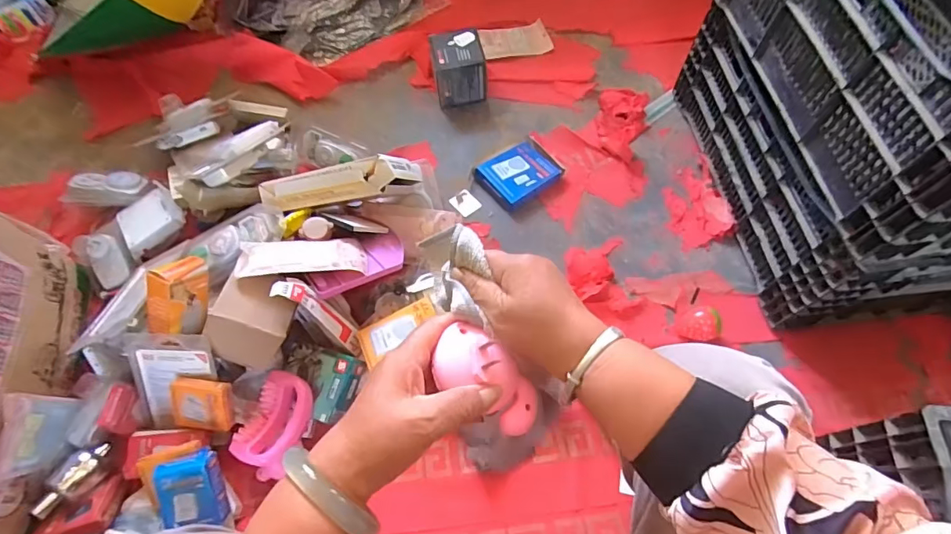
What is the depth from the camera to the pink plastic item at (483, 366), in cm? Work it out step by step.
Edges: (436, 344), (537, 414)
True span parallel to the image plane ≈ 8.4 cm
Apparent span = √((537 − 436)² + (414 − 344)²) = 123 px
Focal length ≈ 480 px
Distance = focal length × true span ÷ apparent span = 480 × 8.4 ÷ 123 = 32.8 cm
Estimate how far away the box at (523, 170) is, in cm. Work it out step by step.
Edges: (488, 193), (547, 152)
True span parallel to the image plane ≈ 14.5 cm
Apparent span = √((547 − 488)² + (193 − 152)²) = 72 px
Distance = focal length × true span ÷ apparent span = 480 × 14.5 ÷ 72 = 96.7 cm
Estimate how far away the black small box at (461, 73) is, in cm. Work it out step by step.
Edges: (454, 30), (467, 105)
True span parallel to the image plane ≈ 16.8 cm
Apparent span = √((467 − 454)² + (105 − 30)²) = 76 px
Distance = focal length × true span ÷ apparent span = 480 × 16.8 ÷ 76 = 106.1 cm
